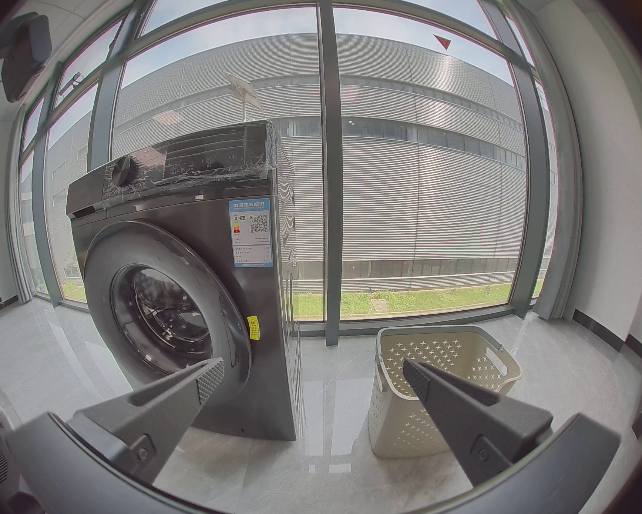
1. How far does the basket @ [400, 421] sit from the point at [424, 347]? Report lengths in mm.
That's roughly 262mm.
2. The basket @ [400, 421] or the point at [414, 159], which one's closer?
Looks like the basket @ [400, 421].
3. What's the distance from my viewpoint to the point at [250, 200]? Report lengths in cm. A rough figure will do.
Close to 28cm.
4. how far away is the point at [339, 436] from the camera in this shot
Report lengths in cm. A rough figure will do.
It's about 48cm away.
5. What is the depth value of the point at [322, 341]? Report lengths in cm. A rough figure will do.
Depth: 99cm.
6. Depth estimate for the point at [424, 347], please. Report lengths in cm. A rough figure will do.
The point at [424, 347] sits about 54cm away.
